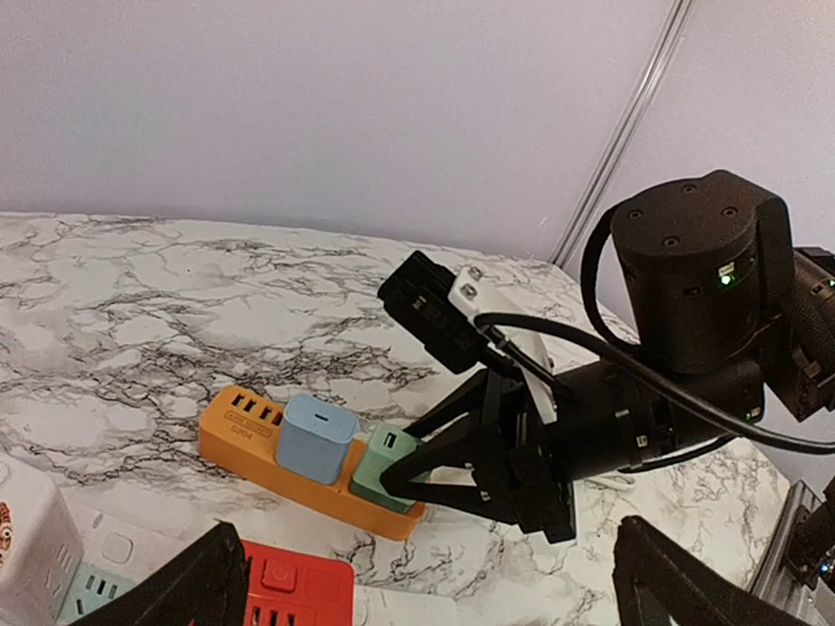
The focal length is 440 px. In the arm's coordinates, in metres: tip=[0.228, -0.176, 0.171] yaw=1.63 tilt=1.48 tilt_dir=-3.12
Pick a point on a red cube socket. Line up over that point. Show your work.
Red cube socket: pixel (296, 590)
Where the gripper would land: below the picture
Error right in the picture ≈ -0.022 m
Error up in the picture ≈ 0.017 m
Picture right, in the arm's axes = (cos(yaw), sin(yaw)) = (cos(1.63), sin(1.63)) = (-0.059, 0.998)
Picture up, in the arm's axes = (-sin(yaw), cos(yaw)) = (-0.998, -0.059)
Move = error right * picture right + error up * picture up = -0.022 * (-0.059, 0.998) + 0.017 * (-0.998, -0.059) = (-0.016, -0.023) m
Goal = tip + move = (0.228, -0.176) + (-0.016, -0.023) = (0.212, -0.199) m
Length of the move = sqrt((-0.016)^2 + (-0.023)^2) = 0.028 m
Already lined up (within 0.02 m)? 0.028 >= 0.02, so no
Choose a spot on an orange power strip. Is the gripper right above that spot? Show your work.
Orange power strip: pixel (242, 423)
Where the gripper would land: below the picture
Error right in the picture ≈ -0.077 m
Error up in the picture ≈ 0.145 m
Picture right, in the arm's axes = (cos(yaw), sin(yaw)) = (cos(1.63), sin(1.63)) = (-0.059, 0.998)
Picture up, in the arm's axes = (-sin(yaw), cos(yaw)) = (-0.998, -0.059)
Move = error right * picture right + error up * picture up = -0.077 * (-0.059, 0.998) + 0.145 * (-0.998, -0.059) = (-0.140, -0.085) m
Goal = tip + move = (0.228, -0.176) + (-0.140, -0.085) = (0.088, -0.261) m
Length of the move = sqrt((-0.140)^2 + (-0.085)^2) = 0.164 m
Lined up (within 0.02 m)? 0.164 >= 0.02, so no
